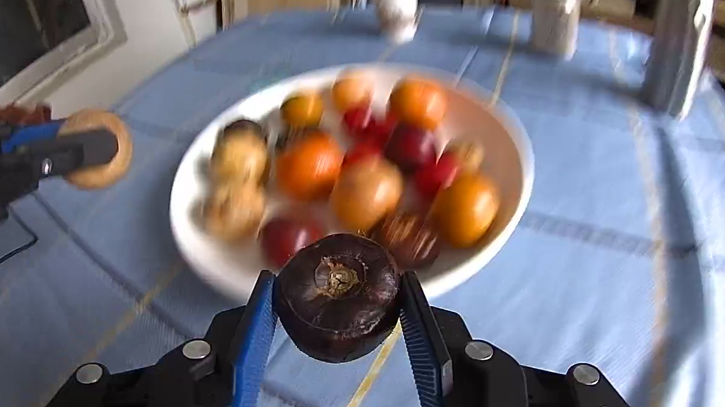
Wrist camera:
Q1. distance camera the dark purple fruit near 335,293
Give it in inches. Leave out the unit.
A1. 4.4

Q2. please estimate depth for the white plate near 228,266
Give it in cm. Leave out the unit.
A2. 21.2

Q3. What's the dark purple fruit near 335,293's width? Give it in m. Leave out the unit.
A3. 0.041

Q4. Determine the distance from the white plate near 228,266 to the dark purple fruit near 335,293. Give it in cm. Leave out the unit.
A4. 12.0

